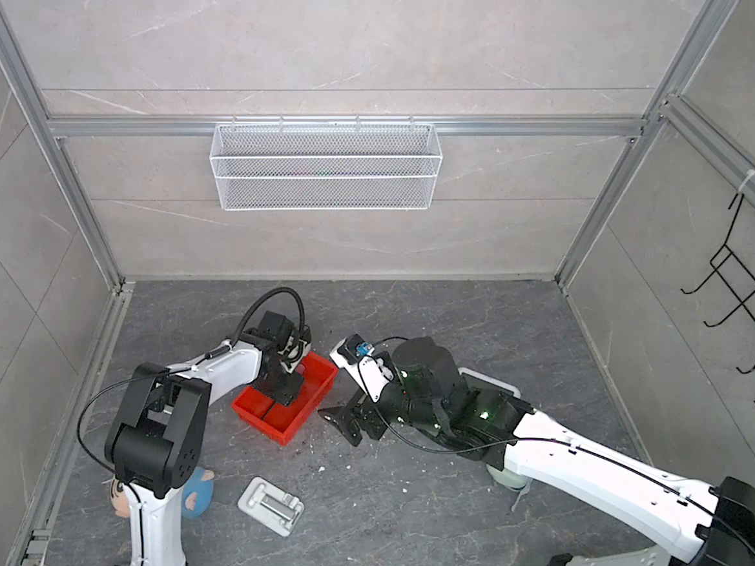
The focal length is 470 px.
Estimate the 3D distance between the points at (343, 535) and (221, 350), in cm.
42.1
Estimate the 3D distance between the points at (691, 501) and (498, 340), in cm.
69.4
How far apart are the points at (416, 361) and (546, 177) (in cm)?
71.9
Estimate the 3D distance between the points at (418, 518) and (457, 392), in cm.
39.0
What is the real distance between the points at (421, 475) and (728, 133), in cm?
79.4
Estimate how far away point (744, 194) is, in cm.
72.7
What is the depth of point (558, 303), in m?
1.207
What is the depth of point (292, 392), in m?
0.902
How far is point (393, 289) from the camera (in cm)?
121.9
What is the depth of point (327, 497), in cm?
87.4
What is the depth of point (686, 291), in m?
0.836
